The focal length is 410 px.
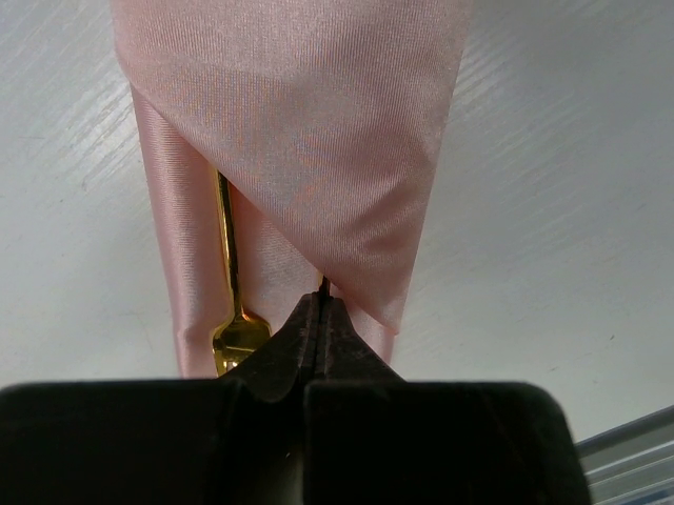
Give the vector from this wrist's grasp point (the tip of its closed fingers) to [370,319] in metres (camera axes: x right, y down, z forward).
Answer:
(0.018, 0.009, 0.019)

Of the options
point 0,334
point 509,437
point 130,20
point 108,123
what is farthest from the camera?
point 0,334

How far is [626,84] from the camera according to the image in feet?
0.42

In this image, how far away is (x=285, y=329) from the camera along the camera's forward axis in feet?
0.35

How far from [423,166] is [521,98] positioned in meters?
0.04

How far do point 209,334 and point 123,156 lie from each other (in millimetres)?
74

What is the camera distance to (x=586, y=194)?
148 mm

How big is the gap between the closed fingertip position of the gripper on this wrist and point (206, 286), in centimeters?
4.4

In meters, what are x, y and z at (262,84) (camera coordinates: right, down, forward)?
(-0.021, -0.048, 0.114)

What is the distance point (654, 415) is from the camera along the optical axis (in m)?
0.23

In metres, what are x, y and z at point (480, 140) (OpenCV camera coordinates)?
(0.046, -0.039, 0.135)

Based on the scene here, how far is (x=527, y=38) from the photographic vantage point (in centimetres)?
11.8

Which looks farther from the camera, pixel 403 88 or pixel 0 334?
pixel 0 334

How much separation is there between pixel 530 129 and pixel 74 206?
0.15 metres

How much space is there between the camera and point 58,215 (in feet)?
0.47

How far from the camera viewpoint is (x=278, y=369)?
0.269 feet

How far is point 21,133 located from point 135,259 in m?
0.05

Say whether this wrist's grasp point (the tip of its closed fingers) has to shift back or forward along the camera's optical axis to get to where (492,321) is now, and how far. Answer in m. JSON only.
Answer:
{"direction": "forward", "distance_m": 0.033}

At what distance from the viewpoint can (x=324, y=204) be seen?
13.4 centimetres

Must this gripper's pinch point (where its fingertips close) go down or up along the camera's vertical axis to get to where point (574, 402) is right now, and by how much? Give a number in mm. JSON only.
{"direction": "down", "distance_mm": 61}

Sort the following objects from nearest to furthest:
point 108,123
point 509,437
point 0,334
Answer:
point 509,437, point 108,123, point 0,334

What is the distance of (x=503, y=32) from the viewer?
0.383 feet

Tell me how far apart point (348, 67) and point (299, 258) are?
2.70 inches

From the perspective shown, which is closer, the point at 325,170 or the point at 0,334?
the point at 325,170

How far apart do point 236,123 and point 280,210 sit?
1.19 inches

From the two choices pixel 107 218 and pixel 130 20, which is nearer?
pixel 130 20

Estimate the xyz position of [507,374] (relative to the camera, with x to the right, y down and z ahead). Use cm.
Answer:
(8.3, 5.7, 20.3)
